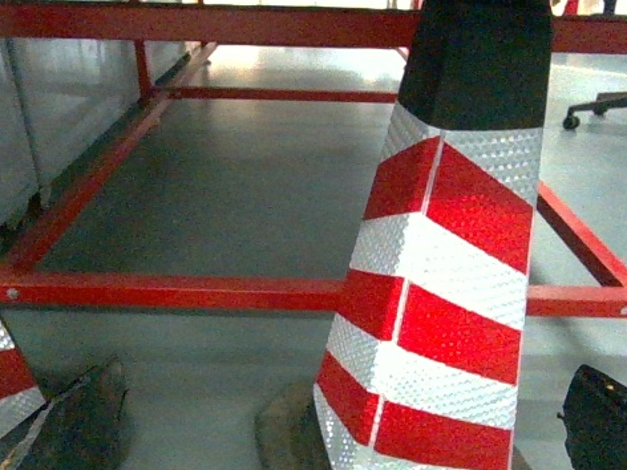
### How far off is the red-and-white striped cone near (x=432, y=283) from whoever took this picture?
49.0 cm

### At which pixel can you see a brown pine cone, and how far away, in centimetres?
Not in the image

